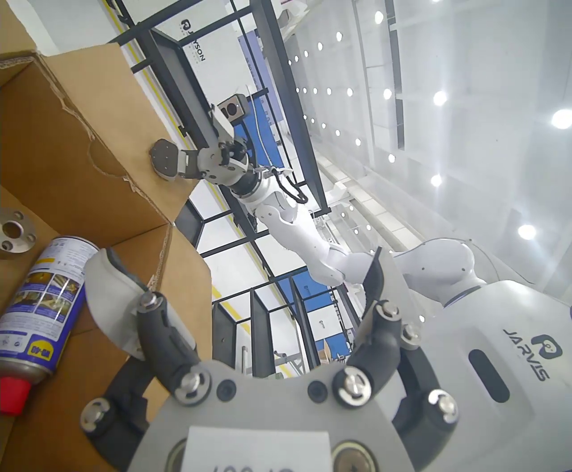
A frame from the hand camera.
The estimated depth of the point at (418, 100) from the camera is 426.2cm.
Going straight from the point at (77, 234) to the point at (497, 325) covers 60.0cm.
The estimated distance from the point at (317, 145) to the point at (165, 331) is 743.6cm.
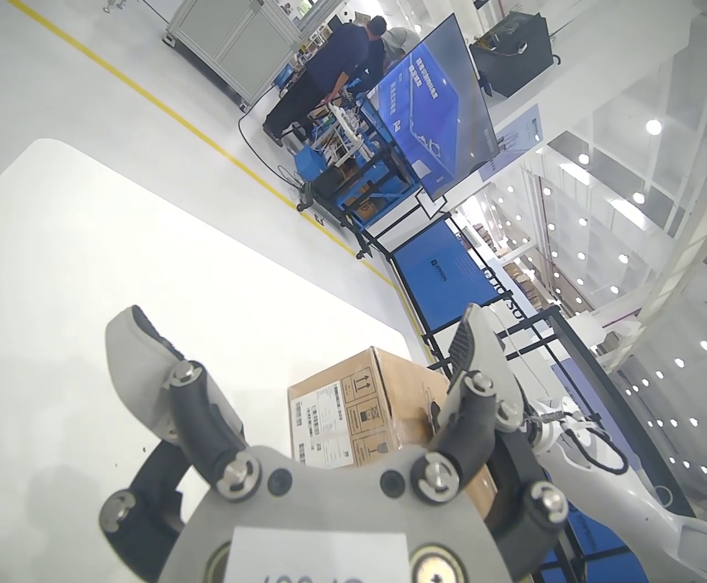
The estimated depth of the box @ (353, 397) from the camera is 32.3cm.
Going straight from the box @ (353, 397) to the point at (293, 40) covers 332.5cm.
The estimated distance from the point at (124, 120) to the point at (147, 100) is 38.2cm.
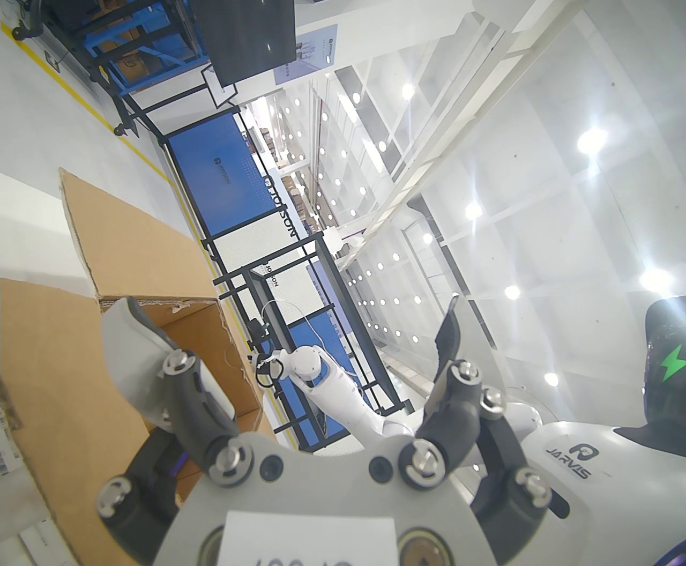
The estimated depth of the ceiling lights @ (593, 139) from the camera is 299.9cm.
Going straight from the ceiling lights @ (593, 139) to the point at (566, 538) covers 472.0cm.
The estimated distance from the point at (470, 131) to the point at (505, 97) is 68.8cm.
